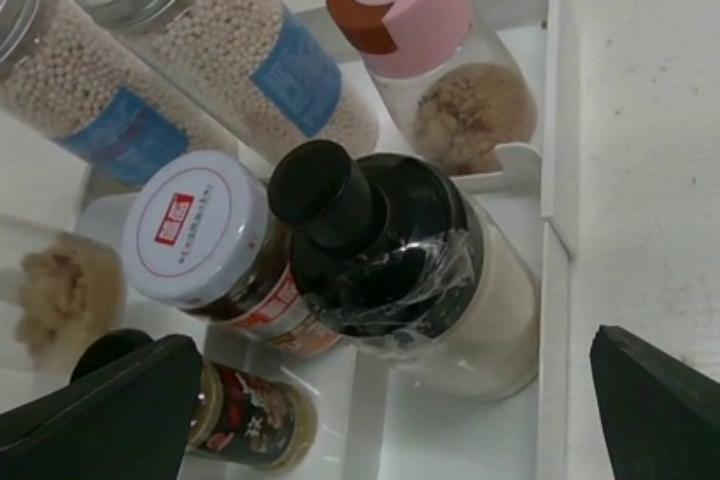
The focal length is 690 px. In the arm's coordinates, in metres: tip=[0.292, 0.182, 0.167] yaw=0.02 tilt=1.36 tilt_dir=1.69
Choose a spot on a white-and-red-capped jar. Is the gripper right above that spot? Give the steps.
White-and-red-capped jar: pixel (205, 246)
Spot straight below the gripper: (538, 443)
Error right in the image ≈ -0.097 m
Error up in the image ≈ 0.066 m
Image right, in the arm's axes = (cos(yaw), sin(yaw)) = (cos(0.02), sin(0.02)) = (1.000, 0.020)
Image up, in the arm's axes = (-sin(yaw), cos(yaw)) = (-0.020, 1.000)
Move = error right × image right + error up × image up = -0.097 × (1.000, 0.020) + 0.066 × (-0.020, 1.000) = (-0.098, 0.064) m
New position = tip + move = (0.292, 0.182) + (-0.098, 0.064) = (0.194, 0.246) m
Distance to move = √((-0.098)² + 0.064²) = 0.117 m
Lined up (within 0.02 m)? 0.117 ≥ 0.02, so no
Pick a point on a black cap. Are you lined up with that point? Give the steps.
Black cap: pixel (321, 197)
Spot straight below the gripper: (538, 443)
Error right in the image ≈ -0.019 m
Error up in the image ≈ 0.041 m
Image right, in the arm's axes = (cos(yaw), sin(yaw)) = (cos(0.02), sin(0.02)) = (1.000, 0.020)
Image up, in the arm's axes = (-sin(yaw), cos(yaw)) = (-0.020, 1.000)
Move = error right × image right + error up × image up = -0.019 × (1.000, 0.020) + 0.041 × (-0.020, 1.000) = (-0.020, 0.041) m
New position = tip + move = (0.292, 0.182) + (-0.020, 0.041) = (0.272, 0.223) m
Distance to move = √((-0.020)² + 0.041²) = 0.046 m
Lined up (within 0.02 m)? 0.046 ≥ 0.02, so no
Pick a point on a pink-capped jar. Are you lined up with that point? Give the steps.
Pink-capped jar: pixel (451, 83)
Spot straight below the gripper: (538, 443)
Error right in the image ≈ -0.012 m
Error up in the image ≈ 0.134 m
Image right, in the arm's axes = (cos(yaw), sin(yaw)) = (cos(0.02), sin(0.02)) = (1.000, 0.020)
Image up, in the arm's axes = (-sin(yaw), cos(yaw)) = (-0.020, 1.000)
Move = error right × image right + error up × image up = -0.012 × (1.000, 0.020) + 0.134 × (-0.020, 1.000) = (-0.015, 0.134) m
New position = tip + move = (0.292, 0.182) + (-0.015, 0.134) = (0.277, 0.316) m
Distance to move = √((-0.015)² + 0.134²) = 0.135 m
Lined up (within 0.02 m)? 0.135 ≥ 0.02, so no
